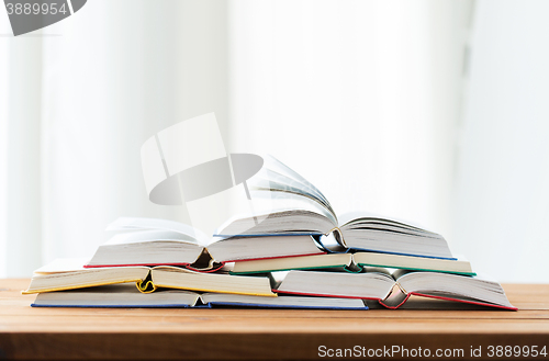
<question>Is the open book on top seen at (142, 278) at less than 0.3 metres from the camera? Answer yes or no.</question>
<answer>No.</answer>
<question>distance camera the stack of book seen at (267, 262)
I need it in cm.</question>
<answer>Approximately 50.1 centimetres.</answer>
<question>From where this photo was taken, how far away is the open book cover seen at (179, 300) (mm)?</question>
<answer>491 millimetres.</answer>
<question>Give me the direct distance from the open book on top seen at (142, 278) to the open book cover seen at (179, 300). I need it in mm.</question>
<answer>Best guess: 37 millimetres.</answer>
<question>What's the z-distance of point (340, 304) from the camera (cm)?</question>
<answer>49.0 centimetres.</answer>
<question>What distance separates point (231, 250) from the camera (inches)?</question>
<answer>It's about 19.5 inches away.</answer>
